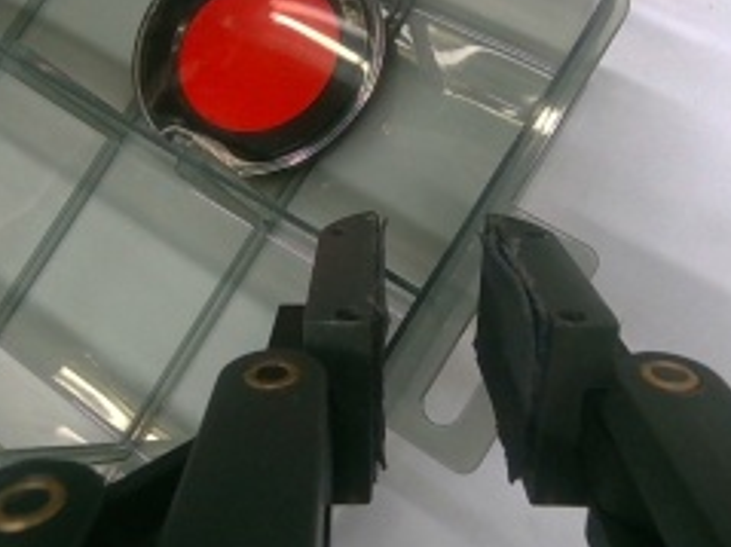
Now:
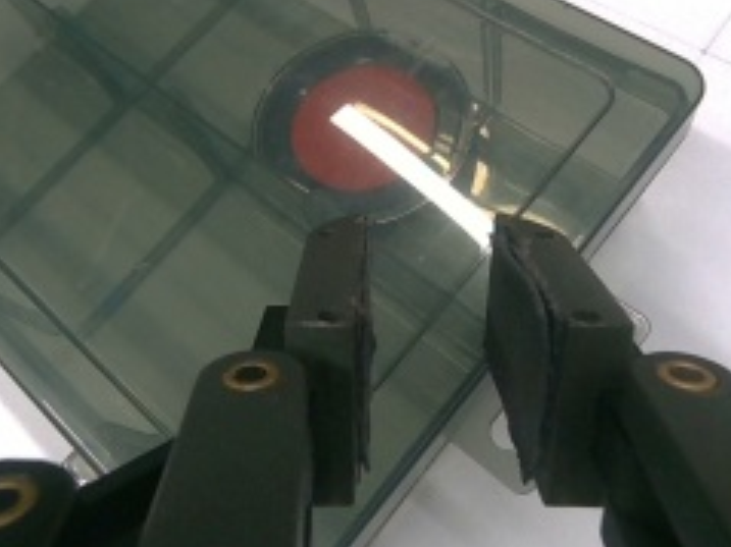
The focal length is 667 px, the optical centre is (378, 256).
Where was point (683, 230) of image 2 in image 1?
[642, 125]
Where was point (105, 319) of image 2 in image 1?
[13, 313]
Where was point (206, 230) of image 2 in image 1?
[106, 198]
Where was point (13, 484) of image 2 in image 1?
on the gripper
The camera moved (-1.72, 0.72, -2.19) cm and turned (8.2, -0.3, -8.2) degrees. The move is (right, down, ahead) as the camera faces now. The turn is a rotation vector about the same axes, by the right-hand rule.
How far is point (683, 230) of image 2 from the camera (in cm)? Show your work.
Match in image 1: (642, 125)
Lens distortion: small
Without the rotation = (642, 125) rotated by (-8.2, 0.3, 8.2) degrees = (651, 260)
Disparity in x = 651 - 683 = -32 px
Pixels from centre = 651 - 378 = 273 px
Depth = (focal length * move right - pixels from centre * move ahead) / disparity = (667 * (-1.72) - 273 * (-2.19)) / (-32) = (-1147.24 - (-597.87)) / (-32) = -549.37 / (-32) = 17.2 cm
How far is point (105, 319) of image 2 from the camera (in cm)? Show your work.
Match in image 1: (13, 313)
Lens distortion: small
Without the rotation = (13, 313) rotated by (-8.2, 0.3, 8.2) degrees = (0, 357)
Disparity in x = 0 - 105 = -105 px
Pixels from centre = 0 - 378 = -378 px
Depth = (focal length * move right - pixels from centre * move ahead) / disparity = (667 * (-1.72) - (-378) * (-2.19)) / (-105) = (-1147.24 - 827.82) / (-105) = -1975.06 / (-105) = 18.8 cm
